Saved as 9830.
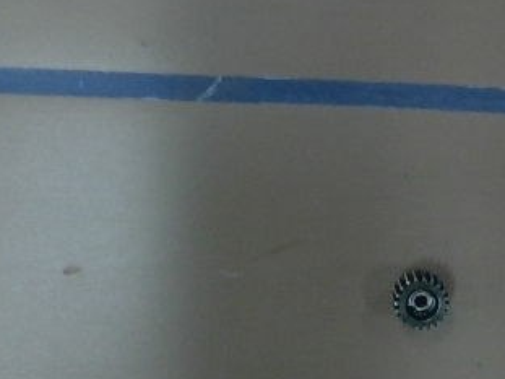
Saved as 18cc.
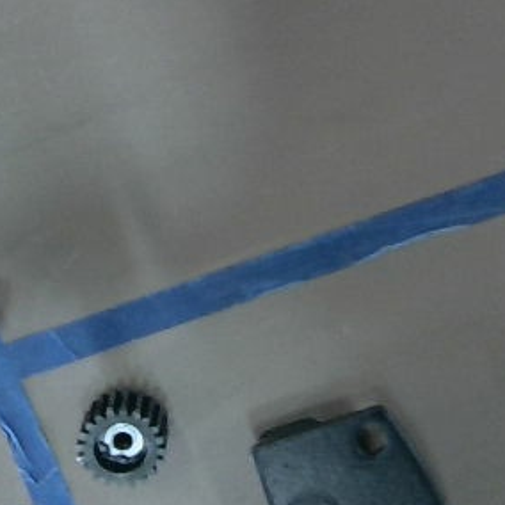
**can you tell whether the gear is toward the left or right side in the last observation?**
left

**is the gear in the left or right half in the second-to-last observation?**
right

